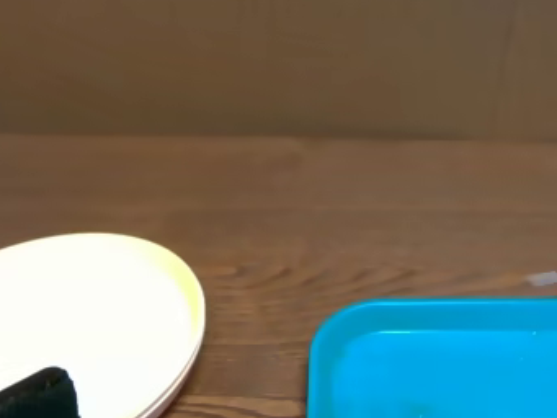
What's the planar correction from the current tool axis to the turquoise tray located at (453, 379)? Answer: 6.9 cm to the right / 15.2 cm down
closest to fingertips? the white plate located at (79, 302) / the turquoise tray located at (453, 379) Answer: turquoise tray
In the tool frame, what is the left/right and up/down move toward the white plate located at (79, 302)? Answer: 17.3 cm to the left / 14.2 cm down
